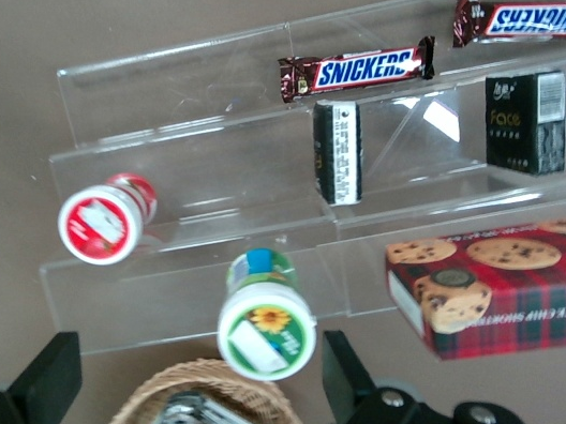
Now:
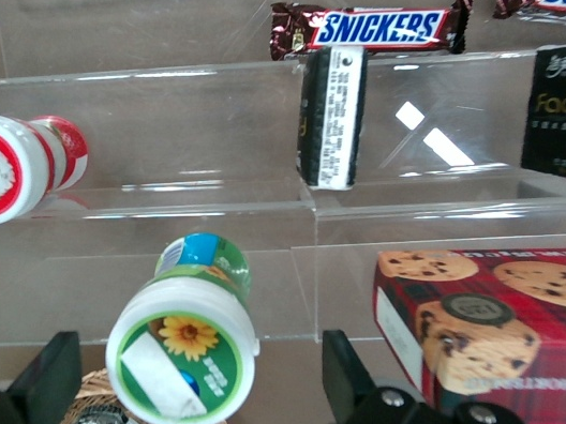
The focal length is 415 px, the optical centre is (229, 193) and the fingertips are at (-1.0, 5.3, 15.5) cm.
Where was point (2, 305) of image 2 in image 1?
[114, 319]
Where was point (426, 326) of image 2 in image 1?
[420, 293]
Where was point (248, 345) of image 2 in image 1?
[308, 320]
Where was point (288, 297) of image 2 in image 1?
[324, 286]
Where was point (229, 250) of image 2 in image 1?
[279, 258]
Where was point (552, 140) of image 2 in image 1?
[505, 145]
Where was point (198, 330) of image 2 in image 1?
[276, 314]
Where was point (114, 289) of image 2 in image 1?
[196, 297]
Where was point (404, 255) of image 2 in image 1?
[404, 245]
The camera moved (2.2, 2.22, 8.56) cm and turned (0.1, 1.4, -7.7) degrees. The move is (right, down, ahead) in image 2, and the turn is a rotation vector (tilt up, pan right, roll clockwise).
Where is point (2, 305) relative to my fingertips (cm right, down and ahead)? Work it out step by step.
Match in image 1: (114, 319)
Lens distortion: small
Without the rotation = (114, 319) rotated by (-0.1, -1.4, 7.7) degrees = (87, 303)
Disparity in x = 87 − 2 = 85 px
Pixels from centre = 87 − 229 = -142 px
Depth = (focal length × move right − pixels from centre × move ahead) ÷ disparity = (415 × 2.2 − (-142) × 8.56) ÷ 85 = (913 − (-1215.52)) ÷ 85 = 2128.52 ÷ 85 = 25.0 cm
Right of the camera ≈ -13.8 cm
Down from the camera ≈ 6.9 cm
Offset = (right, down, depth) − fingertips = (-13.8, 6.9, 25.0) − (-1.0, 5.3, 15.5) = (-12.8, 1.6, 9.5) cm
Between the fingers? no
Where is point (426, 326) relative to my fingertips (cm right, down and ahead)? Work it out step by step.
Match in image 1: (420, 293)
Lens distortion: small
Without the rotation = (420, 293) rotated by (-0.1, -1.4, 7.7) degrees = (393, 316)
Disparity in x = 393 − 426 = -33 px
Pixels from centre = 393 − 229 = 164 px
Depth = (focal length × move right − pixels from centre × move ahead) ÷ disparity = (415 × 2.2 − 164 × 8.56) ÷ (-33) = (913 − 1403.84) ÷ (-33) = -490.84 ÷ (-33) = 14.9 cm
Right of the camera = (x − centre x) × depth ÷ focal length = (426 − 229) × 14.9 ÷ 415 = 7.1 cm
Down from the camera = (y − centre y) × depth ÷ focal length = (326 − 193) × 14.9 ÷ 415 = 4.8 cm
Offset = (right, down, depth) − fingertips = (7.1, 4.8, 14.9) − (-1.0, 5.3, 15.5) = (8.1, -0.5, -0.6) cm
Between the fingers? no
